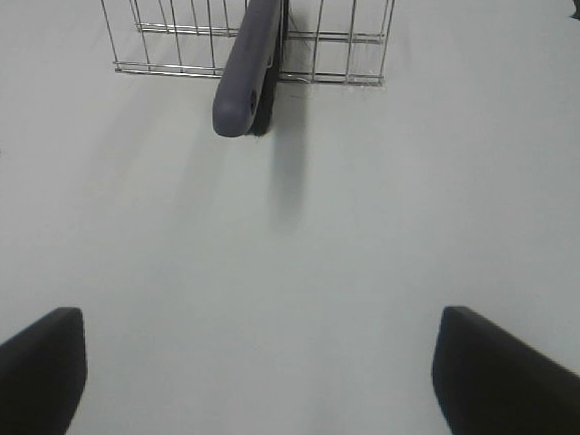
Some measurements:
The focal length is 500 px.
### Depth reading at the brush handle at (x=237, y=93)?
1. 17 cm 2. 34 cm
2

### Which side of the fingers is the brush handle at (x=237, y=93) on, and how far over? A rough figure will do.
Left: 1 cm.

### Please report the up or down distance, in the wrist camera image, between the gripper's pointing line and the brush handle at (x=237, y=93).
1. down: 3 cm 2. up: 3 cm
2

